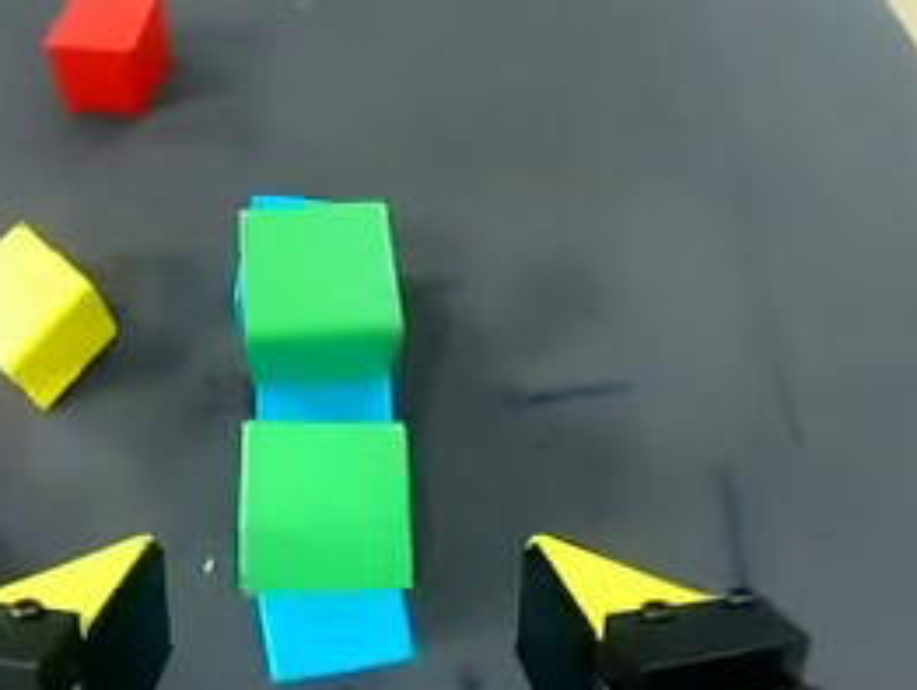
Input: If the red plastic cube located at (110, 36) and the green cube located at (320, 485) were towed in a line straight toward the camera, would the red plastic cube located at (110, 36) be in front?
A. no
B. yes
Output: A
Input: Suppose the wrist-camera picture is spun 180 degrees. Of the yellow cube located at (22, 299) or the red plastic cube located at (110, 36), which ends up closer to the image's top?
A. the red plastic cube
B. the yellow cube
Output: B
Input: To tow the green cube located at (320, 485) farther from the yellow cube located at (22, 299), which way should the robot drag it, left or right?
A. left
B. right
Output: B
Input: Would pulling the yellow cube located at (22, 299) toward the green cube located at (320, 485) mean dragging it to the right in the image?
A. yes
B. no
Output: A
